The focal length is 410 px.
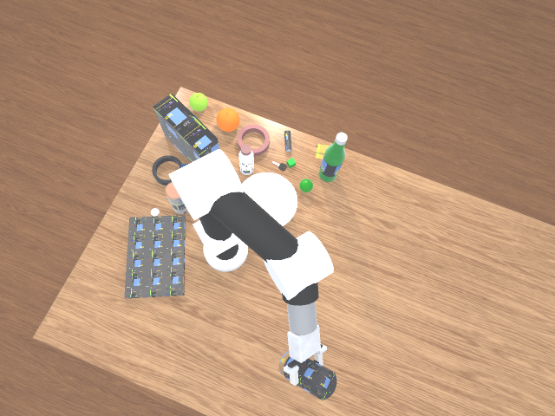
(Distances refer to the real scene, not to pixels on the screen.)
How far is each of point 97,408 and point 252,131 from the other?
4.044 feet

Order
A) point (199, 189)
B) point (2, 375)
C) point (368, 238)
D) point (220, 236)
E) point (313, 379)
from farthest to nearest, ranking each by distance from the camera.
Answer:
point (2, 375)
point (368, 238)
point (220, 236)
point (313, 379)
point (199, 189)

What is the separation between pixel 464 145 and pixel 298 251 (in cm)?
164.4

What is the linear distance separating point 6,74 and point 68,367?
1505 mm

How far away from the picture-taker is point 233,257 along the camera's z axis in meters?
1.16

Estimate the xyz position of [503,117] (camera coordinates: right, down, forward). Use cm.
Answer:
(119.7, -48.0, 215.3)

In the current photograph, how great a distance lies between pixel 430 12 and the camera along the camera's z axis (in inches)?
93.78

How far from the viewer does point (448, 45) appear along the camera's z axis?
2.30 m

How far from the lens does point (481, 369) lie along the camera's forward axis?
112.6cm

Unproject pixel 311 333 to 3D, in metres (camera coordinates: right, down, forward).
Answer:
(0.071, 0.261, 0.846)

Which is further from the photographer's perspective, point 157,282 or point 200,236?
point 157,282

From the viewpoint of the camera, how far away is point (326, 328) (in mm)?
1143

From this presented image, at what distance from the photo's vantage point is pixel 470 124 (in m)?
2.13

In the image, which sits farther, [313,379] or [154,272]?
[154,272]

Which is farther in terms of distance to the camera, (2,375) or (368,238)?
(2,375)

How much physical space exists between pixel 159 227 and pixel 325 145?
0.59 metres

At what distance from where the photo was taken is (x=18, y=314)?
169.1 centimetres

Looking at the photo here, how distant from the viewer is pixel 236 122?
1.30m

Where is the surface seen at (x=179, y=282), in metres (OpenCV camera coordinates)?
(-0.280, 0.211, 1.156)

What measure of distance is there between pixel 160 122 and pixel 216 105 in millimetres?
223

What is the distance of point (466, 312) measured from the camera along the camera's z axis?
1.18m

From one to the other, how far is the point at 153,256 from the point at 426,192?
2.850ft

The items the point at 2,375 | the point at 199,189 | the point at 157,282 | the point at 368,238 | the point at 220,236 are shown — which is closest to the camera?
the point at 199,189
